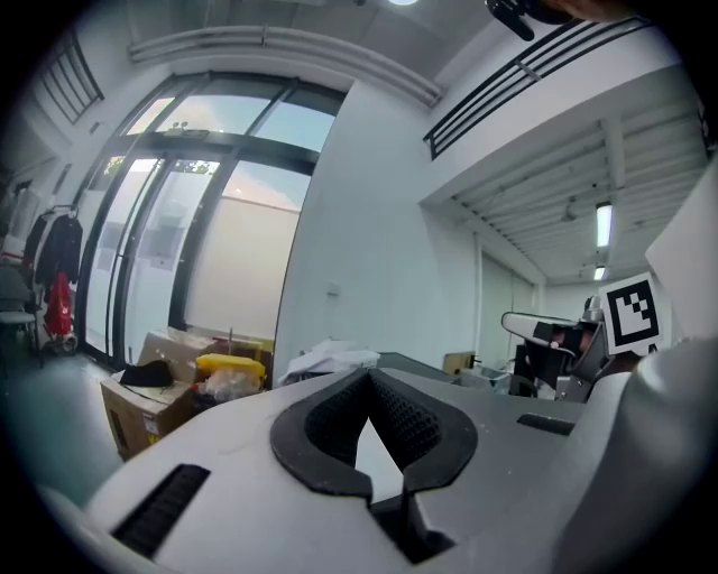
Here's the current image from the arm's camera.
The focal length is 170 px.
What distance is pixel column 270, row 350 from the camera at in m?
Answer:
1.37
What distance is pixel column 244, row 302 from the camera at in m?
Answer:
1.32
What distance is pixel column 239, row 286 from the camera at in m?
Answer:
1.32
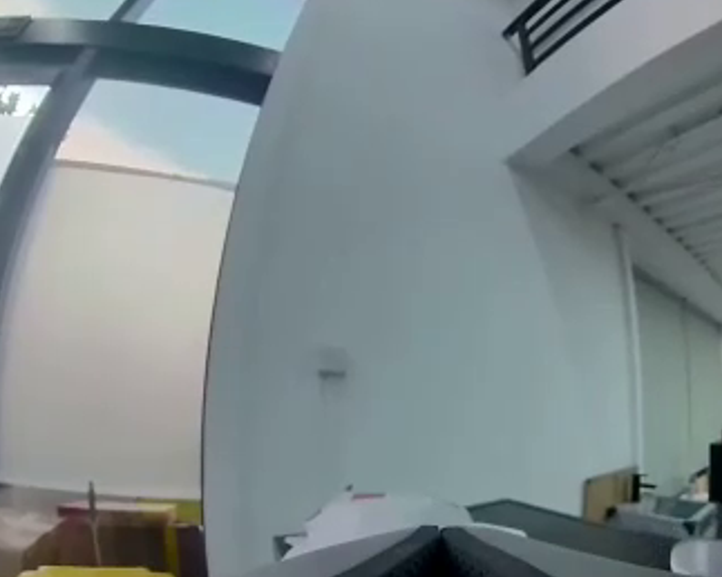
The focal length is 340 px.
What distance is pixel column 640, row 260 from the camera at in m?
Answer:
2.21
What distance is pixel column 714, row 282 from the camera at in m?
Answer:
2.62
What distance is pixel column 211, row 128 from the camera at in m?
Answer:
1.54
